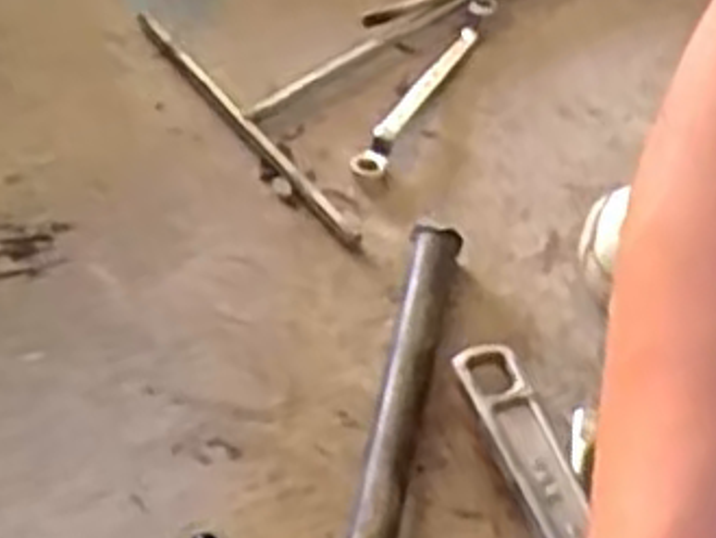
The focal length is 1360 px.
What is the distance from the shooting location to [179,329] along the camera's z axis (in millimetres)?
642

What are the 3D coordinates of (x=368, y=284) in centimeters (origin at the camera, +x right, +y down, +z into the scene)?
(0.6, 0.7, 65.5)

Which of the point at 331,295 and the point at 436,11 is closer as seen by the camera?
the point at 331,295

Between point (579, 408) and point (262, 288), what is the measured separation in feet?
0.529

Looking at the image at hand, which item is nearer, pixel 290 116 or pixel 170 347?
pixel 170 347

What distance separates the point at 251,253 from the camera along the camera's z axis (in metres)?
0.665

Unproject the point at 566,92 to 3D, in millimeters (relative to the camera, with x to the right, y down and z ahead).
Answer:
(113, -95, 727)

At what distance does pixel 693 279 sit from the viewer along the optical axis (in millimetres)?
324

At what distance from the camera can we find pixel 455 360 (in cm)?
59.7

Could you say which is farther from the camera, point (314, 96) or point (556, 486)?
point (314, 96)

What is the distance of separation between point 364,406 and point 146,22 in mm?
254

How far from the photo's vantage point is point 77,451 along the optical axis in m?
0.604

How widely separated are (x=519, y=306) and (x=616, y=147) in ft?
0.390

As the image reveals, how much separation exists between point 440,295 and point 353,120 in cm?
13.1

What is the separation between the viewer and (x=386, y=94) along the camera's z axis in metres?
0.731

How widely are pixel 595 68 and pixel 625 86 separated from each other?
20mm

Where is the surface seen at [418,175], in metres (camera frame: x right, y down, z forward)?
(0.032, -0.048, 0.696)

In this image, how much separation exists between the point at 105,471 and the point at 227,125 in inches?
7.96

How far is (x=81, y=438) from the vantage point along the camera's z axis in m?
0.607

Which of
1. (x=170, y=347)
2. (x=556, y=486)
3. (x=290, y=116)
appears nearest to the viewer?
(x=556, y=486)

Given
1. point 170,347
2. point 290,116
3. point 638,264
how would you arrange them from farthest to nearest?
point 290,116 → point 170,347 → point 638,264

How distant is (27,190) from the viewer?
68.6 cm

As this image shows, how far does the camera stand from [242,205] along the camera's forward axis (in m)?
0.686
